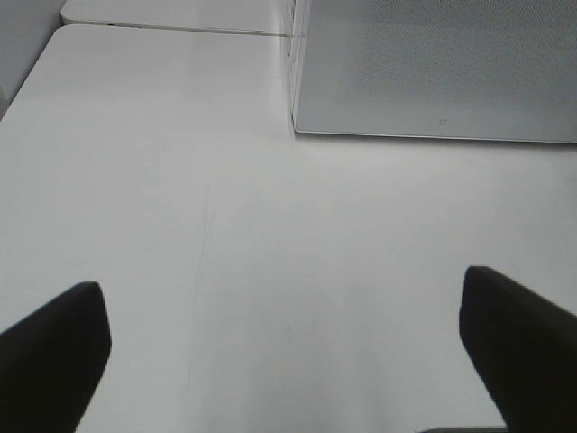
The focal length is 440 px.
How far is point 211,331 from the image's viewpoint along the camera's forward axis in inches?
14.97

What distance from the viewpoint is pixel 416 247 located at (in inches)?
17.90

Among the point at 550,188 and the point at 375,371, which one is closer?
the point at 375,371

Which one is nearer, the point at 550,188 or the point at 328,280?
the point at 328,280

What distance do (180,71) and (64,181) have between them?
0.780ft

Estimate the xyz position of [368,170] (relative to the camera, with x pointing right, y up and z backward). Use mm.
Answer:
(96, 32, -525)

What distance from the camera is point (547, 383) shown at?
0.09 m

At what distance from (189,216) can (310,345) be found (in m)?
0.18

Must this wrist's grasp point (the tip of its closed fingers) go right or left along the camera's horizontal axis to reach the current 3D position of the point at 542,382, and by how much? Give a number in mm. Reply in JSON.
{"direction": "right", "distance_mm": 51}

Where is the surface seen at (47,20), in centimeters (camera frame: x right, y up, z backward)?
(-35.3, 26.0, -66.2)

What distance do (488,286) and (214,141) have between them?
0.46 metres

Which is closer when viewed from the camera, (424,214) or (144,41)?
(424,214)

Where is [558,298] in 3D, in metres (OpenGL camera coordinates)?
(0.258, -0.096, -0.427)

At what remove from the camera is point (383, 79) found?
1.592ft

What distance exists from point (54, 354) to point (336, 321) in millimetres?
322

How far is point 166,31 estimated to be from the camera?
0.70 meters

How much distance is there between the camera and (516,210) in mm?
497

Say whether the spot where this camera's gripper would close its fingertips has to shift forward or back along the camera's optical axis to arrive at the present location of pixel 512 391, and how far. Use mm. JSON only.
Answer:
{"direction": "back", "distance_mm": 21}

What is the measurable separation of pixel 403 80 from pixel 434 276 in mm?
212

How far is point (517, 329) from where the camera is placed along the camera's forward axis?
0.316 feet

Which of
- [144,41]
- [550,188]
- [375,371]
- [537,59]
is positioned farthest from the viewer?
[144,41]

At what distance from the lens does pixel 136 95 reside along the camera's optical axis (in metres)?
0.59

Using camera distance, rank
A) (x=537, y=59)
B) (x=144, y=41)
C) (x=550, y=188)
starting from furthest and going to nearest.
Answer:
(x=144, y=41)
(x=550, y=188)
(x=537, y=59)

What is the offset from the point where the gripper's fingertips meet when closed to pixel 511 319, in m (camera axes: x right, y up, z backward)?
(0.049, 0.005, 0.022)

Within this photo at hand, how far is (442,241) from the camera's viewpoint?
1.515 ft

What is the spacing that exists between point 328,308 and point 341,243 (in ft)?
0.25

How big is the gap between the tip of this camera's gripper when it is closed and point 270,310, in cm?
28.5
